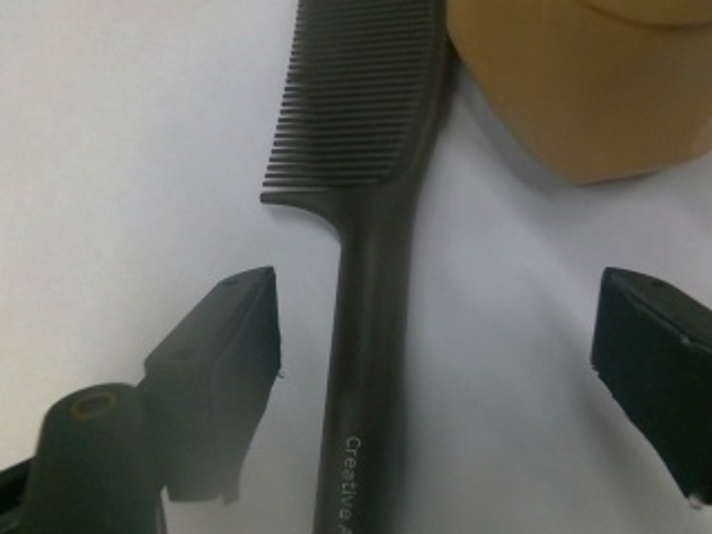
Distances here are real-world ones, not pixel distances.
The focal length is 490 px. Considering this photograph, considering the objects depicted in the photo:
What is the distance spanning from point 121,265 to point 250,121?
0.060 m

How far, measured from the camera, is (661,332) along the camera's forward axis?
2.83 inches

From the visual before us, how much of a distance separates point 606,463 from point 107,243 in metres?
0.155

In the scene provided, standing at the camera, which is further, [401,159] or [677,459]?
[401,159]

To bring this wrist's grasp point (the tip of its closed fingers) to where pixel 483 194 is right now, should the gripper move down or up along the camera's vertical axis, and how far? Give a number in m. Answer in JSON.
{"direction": "up", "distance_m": 0.027}

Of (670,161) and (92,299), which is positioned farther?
(92,299)

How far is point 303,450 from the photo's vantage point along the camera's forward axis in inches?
5.11

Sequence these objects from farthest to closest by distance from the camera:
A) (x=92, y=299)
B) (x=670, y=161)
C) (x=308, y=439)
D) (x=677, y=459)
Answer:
1. (x=92, y=299)
2. (x=308, y=439)
3. (x=670, y=161)
4. (x=677, y=459)

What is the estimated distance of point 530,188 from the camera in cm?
13.2

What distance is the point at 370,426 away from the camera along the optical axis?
4.41 inches

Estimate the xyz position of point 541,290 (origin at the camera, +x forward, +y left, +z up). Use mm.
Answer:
(125, -50, -6)

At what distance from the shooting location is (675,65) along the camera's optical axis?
81mm

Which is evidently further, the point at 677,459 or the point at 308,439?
the point at 308,439

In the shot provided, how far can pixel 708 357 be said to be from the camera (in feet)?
0.205

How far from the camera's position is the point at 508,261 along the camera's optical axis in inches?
5.07

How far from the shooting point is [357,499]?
10.7cm

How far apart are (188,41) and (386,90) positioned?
0.249 feet

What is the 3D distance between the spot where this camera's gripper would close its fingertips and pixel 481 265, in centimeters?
2.6

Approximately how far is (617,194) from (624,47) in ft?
0.182

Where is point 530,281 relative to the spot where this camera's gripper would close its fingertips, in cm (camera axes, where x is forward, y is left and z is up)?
(1.5, -2.9, 0.2)

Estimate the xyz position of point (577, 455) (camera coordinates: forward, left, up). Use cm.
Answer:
(11.5, -5.5, -4.6)

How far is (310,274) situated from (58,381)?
0.082 metres

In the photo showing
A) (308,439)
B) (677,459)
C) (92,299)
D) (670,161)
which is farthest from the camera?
(92,299)

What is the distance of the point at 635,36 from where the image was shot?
7.7 cm

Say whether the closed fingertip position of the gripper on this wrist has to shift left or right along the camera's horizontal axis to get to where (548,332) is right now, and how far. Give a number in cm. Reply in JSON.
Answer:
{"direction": "right", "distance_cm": 3.3}

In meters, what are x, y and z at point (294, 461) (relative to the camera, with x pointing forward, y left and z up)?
(0.130, 0.016, -0.052)

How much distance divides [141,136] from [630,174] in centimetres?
14.8
